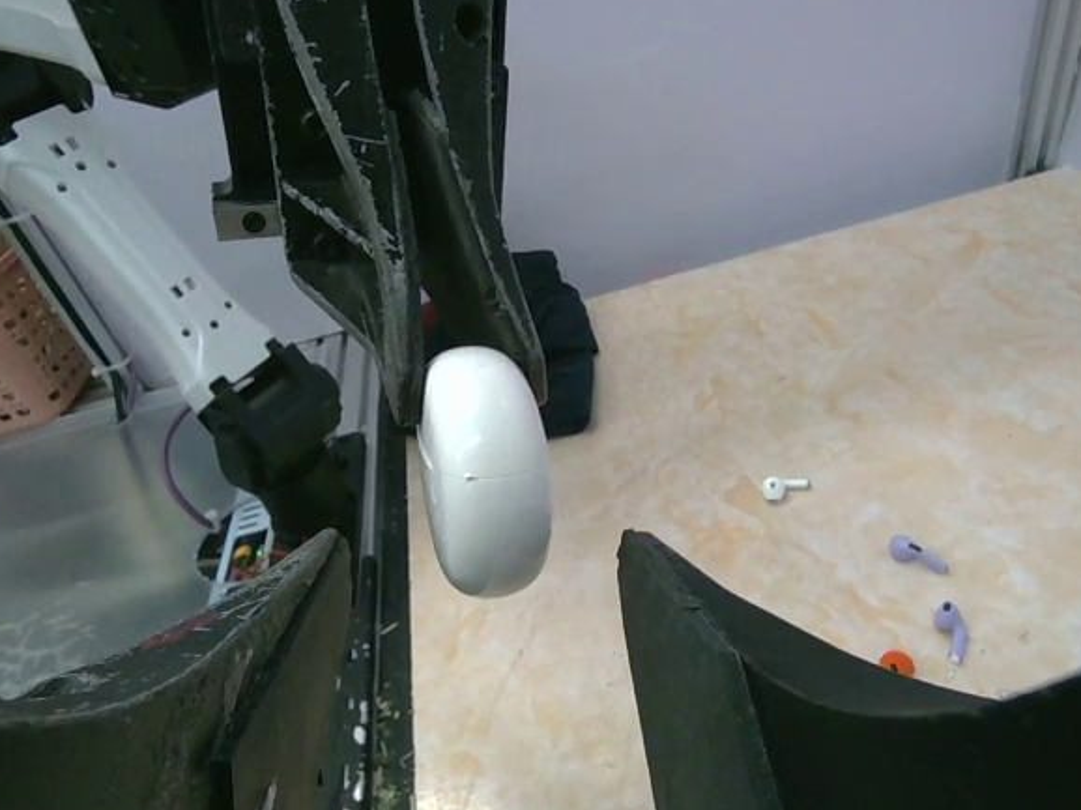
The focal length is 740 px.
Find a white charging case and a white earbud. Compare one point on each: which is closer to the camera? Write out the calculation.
White charging case: pixel (481, 438), depth ≈ 12.4 cm
White earbud: pixel (777, 487), depth ≈ 49.3 cm
Comparison: 12.4 < 49.3
Closer: white charging case
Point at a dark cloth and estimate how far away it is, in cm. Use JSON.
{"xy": [556, 303], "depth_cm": 67.7}
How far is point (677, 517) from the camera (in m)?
0.504
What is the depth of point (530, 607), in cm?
47.8
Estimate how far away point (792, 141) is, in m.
0.751
